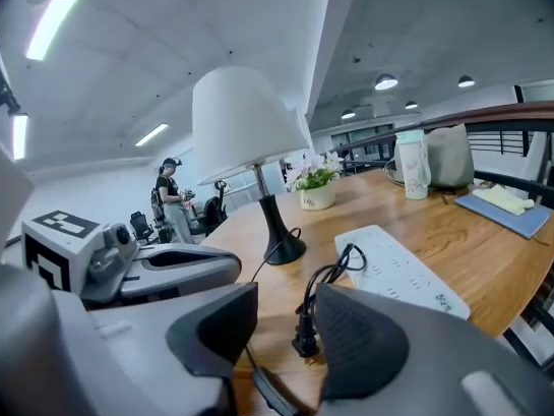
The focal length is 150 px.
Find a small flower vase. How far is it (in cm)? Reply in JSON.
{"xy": [317, 192], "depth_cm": 51.7}
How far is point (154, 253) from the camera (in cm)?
12.1
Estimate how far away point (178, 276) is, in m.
0.10
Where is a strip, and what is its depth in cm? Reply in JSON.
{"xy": [398, 269], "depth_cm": 16.1}
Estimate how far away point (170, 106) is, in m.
3.03
